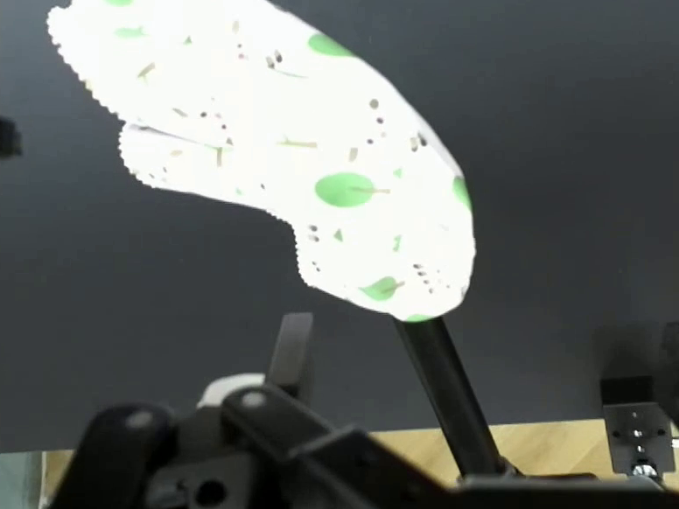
How long would a straight line from the point at (x=463, y=410) to the point at (x=217, y=499) be (inches)? Answer in a sentence.
Answer:
From the point at (x=463, y=410) to the point at (x=217, y=499) it is 6.7 inches.
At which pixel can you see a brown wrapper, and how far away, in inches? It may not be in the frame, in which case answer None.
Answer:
None
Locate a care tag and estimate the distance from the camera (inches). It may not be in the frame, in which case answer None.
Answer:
None
Let me know the depth of the black bar near (x=448, y=387). Answer in inches. Answer in a sentence. It may not be in the frame, in which case answer None.
Answer:
From the lens, the black bar near (x=448, y=387) is about 10.5 inches away.
